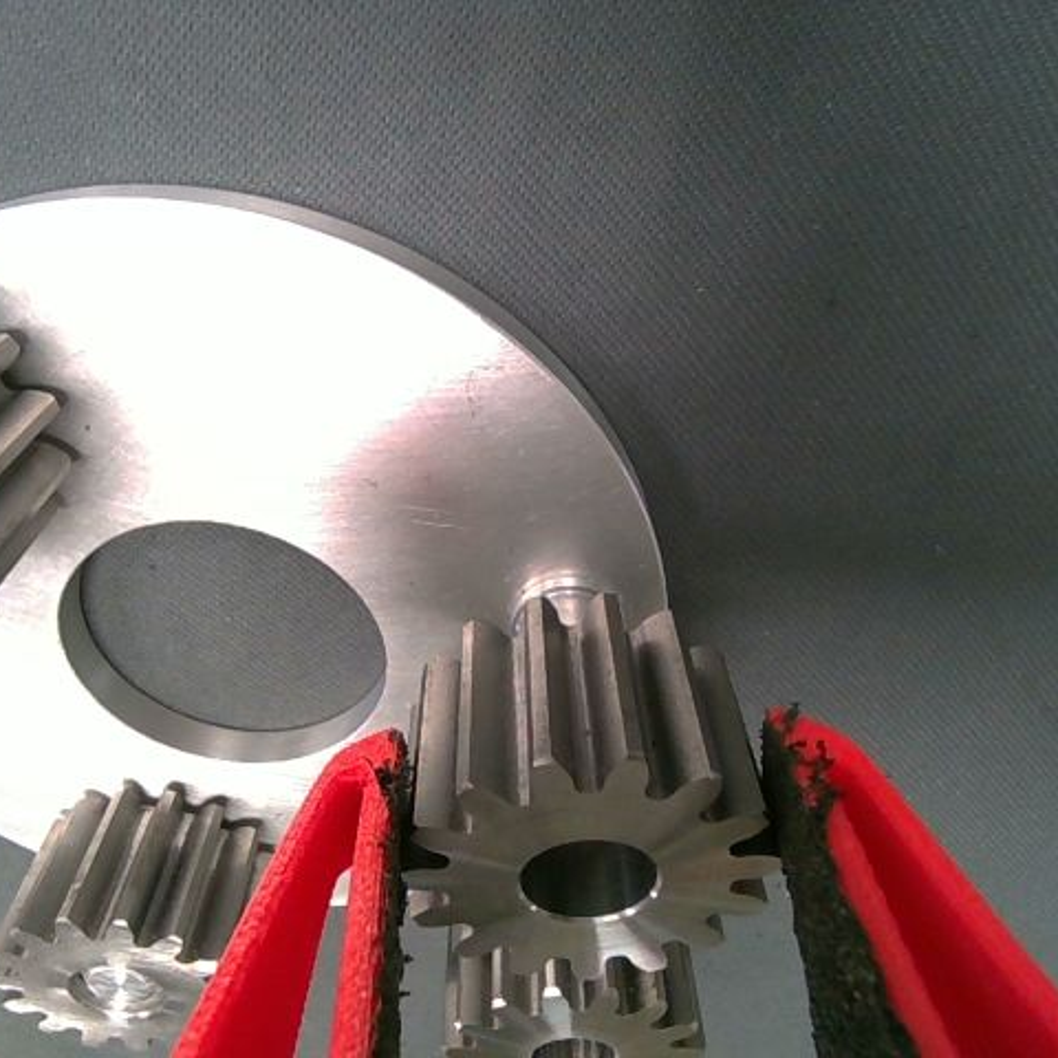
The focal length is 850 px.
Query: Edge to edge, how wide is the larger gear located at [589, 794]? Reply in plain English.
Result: That'd be about 34 mm.
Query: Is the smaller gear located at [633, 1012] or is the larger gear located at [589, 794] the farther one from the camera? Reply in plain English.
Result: The smaller gear, I'd say.
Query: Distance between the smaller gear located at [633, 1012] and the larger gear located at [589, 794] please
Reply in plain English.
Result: Looks like 87 mm.
